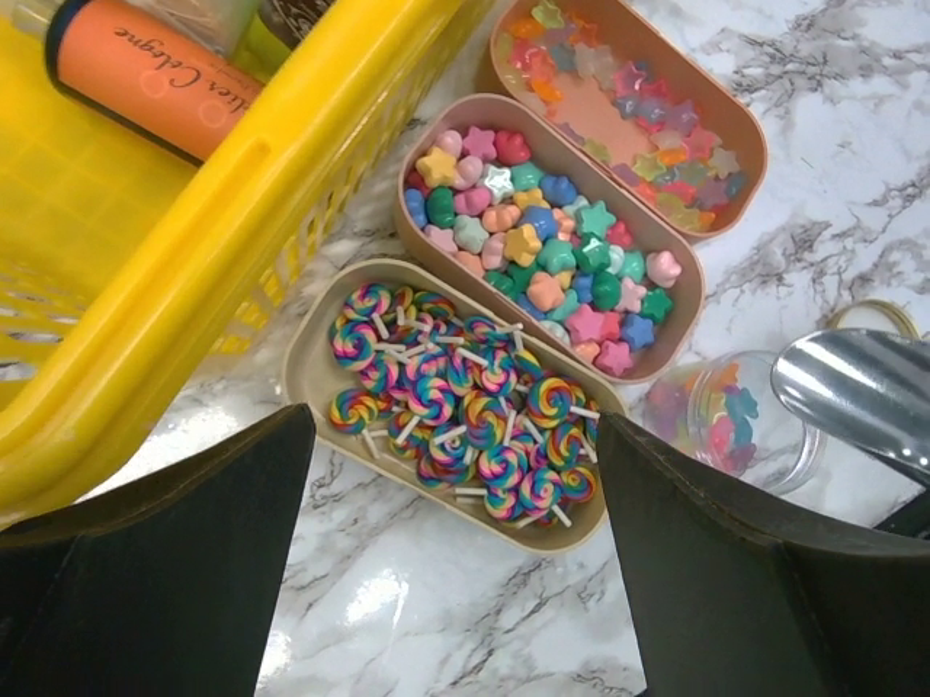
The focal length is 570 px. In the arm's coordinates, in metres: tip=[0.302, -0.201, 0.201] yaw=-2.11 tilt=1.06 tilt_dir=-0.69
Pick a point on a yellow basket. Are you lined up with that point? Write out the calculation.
Yellow basket: pixel (143, 262)
Spot straight below the gripper: (381, 439)
Offset right in the image ~ -0.059 m
Offset up in the image ~ 0.022 m
Image right, in the arm's axes = (cos(yaw), sin(yaw)) = (cos(-2.11), sin(-2.11)) = (-0.513, -0.858)
Image up, in the arm's axes = (-sin(yaw), cos(yaw)) = (0.858, -0.513)
Move = offset right * image right + offset up * image up = -0.059 * (-0.513, -0.858) + 0.022 * (0.858, -0.513) = (0.049, 0.039) m
New position = tip + move = (0.302, -0.201) + (0.049, 0.039) = (0.351, -0.162) m
Length of the move = sqrt(0.049**2 + 0.039**2) = 0.063 m
Lined up (within 0.02 m)? 0.063 >= 0.02, so no
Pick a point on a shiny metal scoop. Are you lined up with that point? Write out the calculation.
Shiny metal scoop: pixel (858, 384)
Spot straight below the gripper: (381, 439)
Offset right in the image ~ 0.186 m
Offset up in the image ~ 0.019 m
Image right, in the arm's axes = (cos(yaw), sin(yaw)) = (cos(-2.11), sin(-2.11)) = (-0.513, -0.858)
Image up, in the arm's axes = (-sin(yaw), cos(yaw)) = (0.858, -0.513)
Move = offset right * image right + offset up * image up = 0.186 * (-0.513, -0.858) + 0.019 * (0.858, -0.513) = (-0.079, -0.169) m
New position = tip + move = (0.302, -0.201) + (-0.079, -0.169) = (0.223, -0.370) m
Length of the move = sqrt((-0.079)**2 + (-0.169)**2) = 0.187 m
Lined up (within 0.02 m)? 0.187 >= 0.02, so no
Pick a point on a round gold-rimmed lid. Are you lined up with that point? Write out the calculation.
Round gold-rimmed lid: pixel (882, 315)
Spot straight below the gripper: (381, 439)
Offset right in the image ~ 0.369 m
Offset up in the image ~ 0.090 m
Image right, in the arm's axes = (cos(yaw), sin(yaw)) = (cos(-2.11), sin(-2.11)) = (-0.513, -0.858)
Image up, in the arm's axes = (-sin(yaw), cos(yaw)) = (0.858, -0.513)
Move = offset right * image right + offset up * image up = 0.369 * (-0.513, -0.858) + 0.090 * (0.858, -0.513) = (-0.112, -0.363) m
New position = tip + move = (0.302, -0.201) + (-0.112, -0.363) = (0.190, -0.564) m
Length of the move = sqrt((-0.112)**2 + (-0.363)**2) = 0.380 m
Lined up (within 0.02 m)? 0.380 >= 0.02, so no
